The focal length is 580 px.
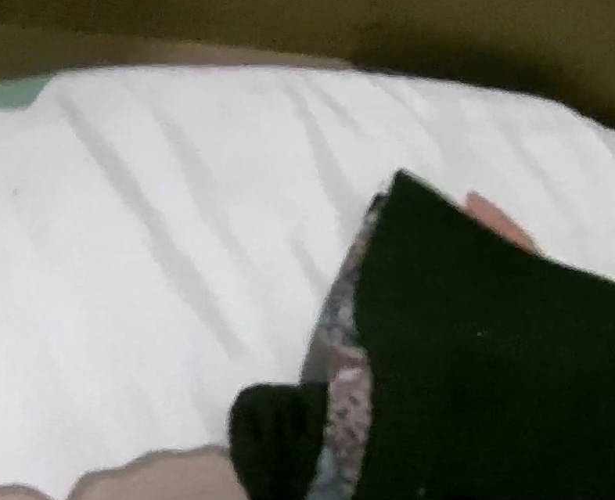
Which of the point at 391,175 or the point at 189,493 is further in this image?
the point at 391,175

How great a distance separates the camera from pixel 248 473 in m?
0.147

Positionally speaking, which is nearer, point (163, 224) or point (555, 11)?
point (163, 224)

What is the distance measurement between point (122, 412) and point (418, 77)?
216 mm

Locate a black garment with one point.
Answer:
(561, 383)

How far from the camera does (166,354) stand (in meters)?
0.167

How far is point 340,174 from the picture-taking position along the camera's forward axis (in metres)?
0.223

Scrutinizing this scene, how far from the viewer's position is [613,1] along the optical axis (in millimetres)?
225

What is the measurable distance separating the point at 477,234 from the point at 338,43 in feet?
0.386

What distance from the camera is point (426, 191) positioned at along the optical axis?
223 millimetres

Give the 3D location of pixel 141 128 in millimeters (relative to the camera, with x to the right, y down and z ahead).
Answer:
(-61, -46, 205)

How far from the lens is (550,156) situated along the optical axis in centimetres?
26.4

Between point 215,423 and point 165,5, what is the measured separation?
7.33 inches

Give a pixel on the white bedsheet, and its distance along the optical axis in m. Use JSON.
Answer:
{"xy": [91, 258], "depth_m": 0.174}

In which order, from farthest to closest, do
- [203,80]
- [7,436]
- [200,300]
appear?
[203,80] > [200,300] > [7,436]

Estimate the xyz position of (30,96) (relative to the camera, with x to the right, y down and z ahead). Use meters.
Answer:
(-0.104, -0.062, 0.199)

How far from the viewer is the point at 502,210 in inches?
9.63

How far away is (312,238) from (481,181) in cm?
9.0

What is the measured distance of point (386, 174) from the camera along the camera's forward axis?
0.759 ft
